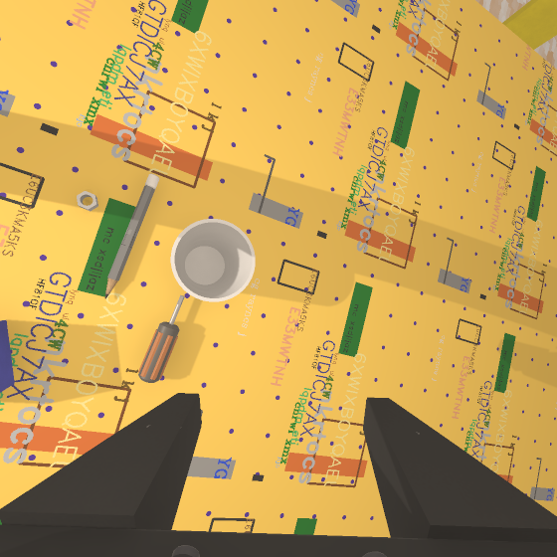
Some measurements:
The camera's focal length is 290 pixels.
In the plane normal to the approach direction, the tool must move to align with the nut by 201 millimeters to the left and 62 millimeters up.
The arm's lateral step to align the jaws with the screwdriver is 125 millimeters to the left.
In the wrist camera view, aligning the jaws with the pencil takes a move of 156 millimeters to the left and 27 millimeters up.
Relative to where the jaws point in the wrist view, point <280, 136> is 131 millimeters up.
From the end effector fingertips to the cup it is 251 millimeters.
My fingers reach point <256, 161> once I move 35 millimeters to the left, 101 millimeters up and 297 millimeters forward.
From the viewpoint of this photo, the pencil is 300 millimeters away.
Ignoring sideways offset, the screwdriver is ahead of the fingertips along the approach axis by 174 millimeters.
